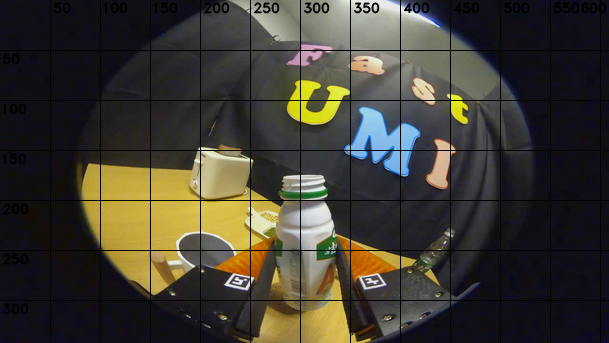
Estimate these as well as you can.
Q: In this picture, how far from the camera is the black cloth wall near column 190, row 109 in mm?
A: 525
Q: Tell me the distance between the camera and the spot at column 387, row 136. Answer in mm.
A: 598
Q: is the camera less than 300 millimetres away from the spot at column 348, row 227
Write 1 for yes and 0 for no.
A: 0
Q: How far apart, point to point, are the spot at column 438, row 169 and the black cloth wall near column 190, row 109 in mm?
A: 1241
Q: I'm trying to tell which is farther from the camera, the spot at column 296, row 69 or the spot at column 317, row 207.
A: spot at column 296, row 69
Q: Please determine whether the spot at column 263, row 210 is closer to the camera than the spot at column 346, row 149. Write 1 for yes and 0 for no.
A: 1
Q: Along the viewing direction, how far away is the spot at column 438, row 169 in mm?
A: 548
